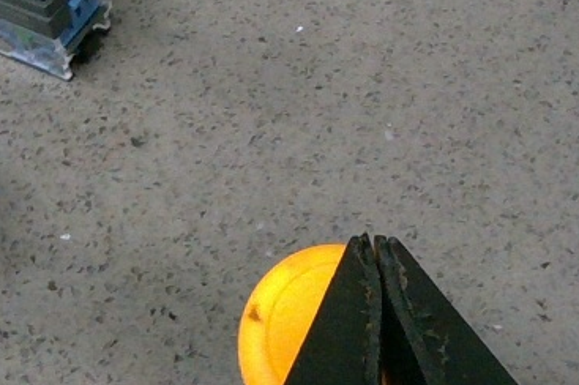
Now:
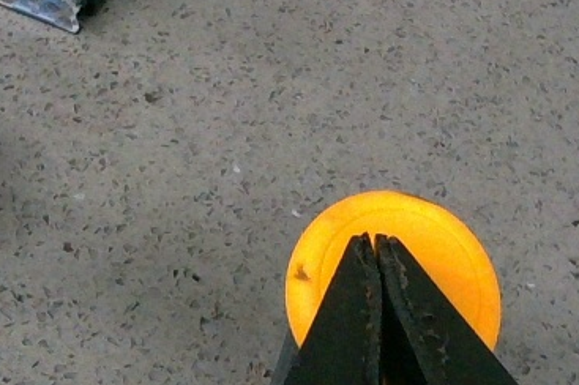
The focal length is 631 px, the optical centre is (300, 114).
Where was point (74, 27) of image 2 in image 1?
[67, 75]
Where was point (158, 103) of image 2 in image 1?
[143, 147]
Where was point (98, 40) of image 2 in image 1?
[89, 86]
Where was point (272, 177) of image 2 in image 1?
[249, 219]
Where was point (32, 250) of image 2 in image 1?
[18, 288]
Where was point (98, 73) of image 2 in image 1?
[88, 118]
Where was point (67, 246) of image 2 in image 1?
[51, 285]
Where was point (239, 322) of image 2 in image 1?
[211, 360]
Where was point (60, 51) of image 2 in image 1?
[53, 97]
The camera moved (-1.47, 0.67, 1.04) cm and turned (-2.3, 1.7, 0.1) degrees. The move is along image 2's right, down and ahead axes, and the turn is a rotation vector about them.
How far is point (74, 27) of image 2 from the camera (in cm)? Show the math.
Same point in image 1: (67, 75)
Lens distortion: small
Without the rotation = (67, 75) rotated by (2.3, -1.7, -0.1) degrees = (45, 49)
Parallax in x = 45 - 74 = -29 px
Pixels from centre = 45 - 300 = -255 px
Depth = (focal length * move right - pixels from centre * move ahead) / parallax = (631 * (-1.47) - (-255) * 1.04) / (-29) = (-927.57 - (-265.2)) / (-29) = -662.37 / (-29) = 22.8 cm
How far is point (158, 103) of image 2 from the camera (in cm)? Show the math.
Same point in image 1: (143, 147)
Lens distortion: small
Without the rotation = (143, 147) rotated by (2.3, -1.7, -0.1) degrees = (123, 122)
Parallax in x = 123 - 158 = -35 px
Pixels from centre = 123 - 300 = -177 px
Depth = (focal length * move right - pixels from centre * move ahead) / parallax = (631 * (-1.47) - (-177) * 1.04) / (-35) = (-927.57 - (-184.08)) / (-35) = -743.49 / (-35) = 21.2 cm
